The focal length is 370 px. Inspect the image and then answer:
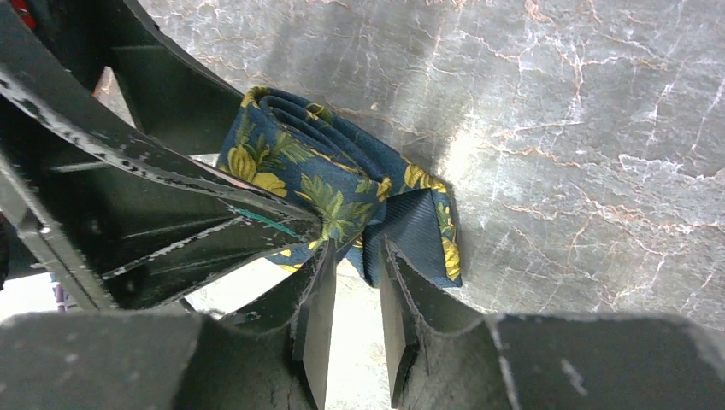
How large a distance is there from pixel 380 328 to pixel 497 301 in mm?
69

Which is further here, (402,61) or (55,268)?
(402,61)

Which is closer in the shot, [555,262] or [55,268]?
[55,268]

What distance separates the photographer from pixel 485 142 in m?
0.176

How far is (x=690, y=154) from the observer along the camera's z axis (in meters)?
0.139

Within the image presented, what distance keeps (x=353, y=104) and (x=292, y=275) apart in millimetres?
131

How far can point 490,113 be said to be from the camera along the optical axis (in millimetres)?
174

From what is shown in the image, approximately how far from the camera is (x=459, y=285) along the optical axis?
185 millimetres

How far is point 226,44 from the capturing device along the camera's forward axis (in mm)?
256

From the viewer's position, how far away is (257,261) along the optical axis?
0.850ft

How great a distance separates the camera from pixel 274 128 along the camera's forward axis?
0.155 meters

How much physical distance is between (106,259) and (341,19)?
16.8 cm

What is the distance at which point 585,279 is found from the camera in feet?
0.527

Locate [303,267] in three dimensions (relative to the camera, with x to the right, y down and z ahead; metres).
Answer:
(-0.017, 0.018, 0.111)

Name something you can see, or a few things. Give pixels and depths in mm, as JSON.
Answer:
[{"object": "floral cloth", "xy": [291, 166], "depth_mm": 155}]

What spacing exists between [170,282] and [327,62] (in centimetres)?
14.6

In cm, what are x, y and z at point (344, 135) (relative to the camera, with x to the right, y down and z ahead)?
(-0.8, -3.7, 19.3)

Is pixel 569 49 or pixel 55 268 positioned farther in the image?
pixel 569 49
